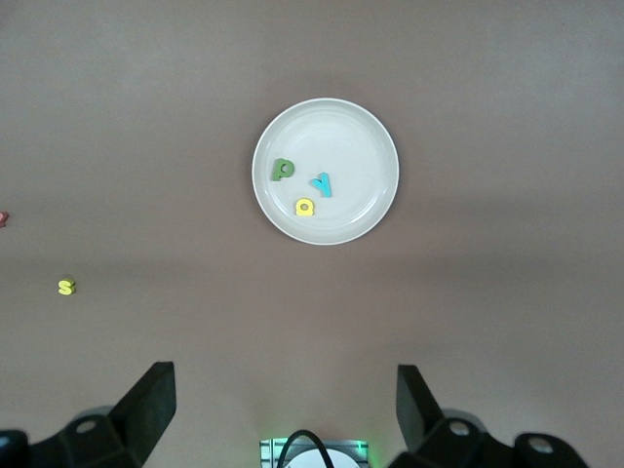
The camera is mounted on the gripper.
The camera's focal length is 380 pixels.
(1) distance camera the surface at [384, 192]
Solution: Approximately 524mm.
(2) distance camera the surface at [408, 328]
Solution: Approximately 607mm.
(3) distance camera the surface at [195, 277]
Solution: Approximately 587mm.
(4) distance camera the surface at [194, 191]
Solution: Approximately 545mm.
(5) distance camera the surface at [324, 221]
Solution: Approximately 549mm.
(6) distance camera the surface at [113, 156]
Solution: Approximately 530mm.
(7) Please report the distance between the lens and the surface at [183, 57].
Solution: Looks like 490mm.
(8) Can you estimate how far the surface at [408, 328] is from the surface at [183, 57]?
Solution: Around 514mm, point to point.
